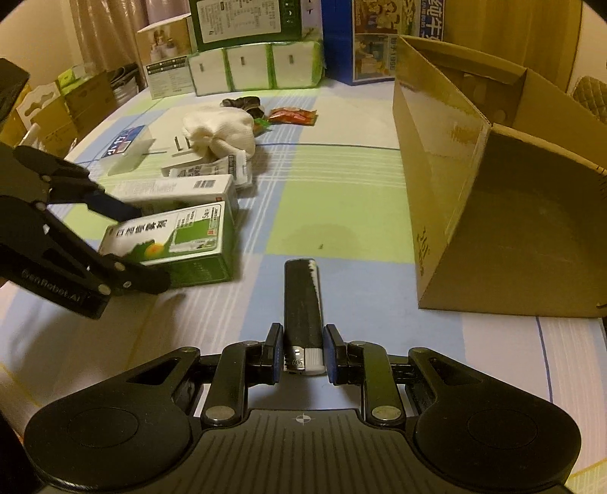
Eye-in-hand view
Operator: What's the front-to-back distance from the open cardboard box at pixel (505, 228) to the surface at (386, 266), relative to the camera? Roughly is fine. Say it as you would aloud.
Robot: Nine centimetres
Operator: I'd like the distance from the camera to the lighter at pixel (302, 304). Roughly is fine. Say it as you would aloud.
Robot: Seventeen centimetres
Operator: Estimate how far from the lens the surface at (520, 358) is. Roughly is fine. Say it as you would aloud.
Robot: Fifteen centimetres
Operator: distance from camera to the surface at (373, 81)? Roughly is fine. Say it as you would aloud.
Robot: Forty-seven centimetres
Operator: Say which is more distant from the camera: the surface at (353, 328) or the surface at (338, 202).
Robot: The surface at (338, 202)
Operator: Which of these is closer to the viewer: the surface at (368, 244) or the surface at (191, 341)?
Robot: The surface at (191, 341)
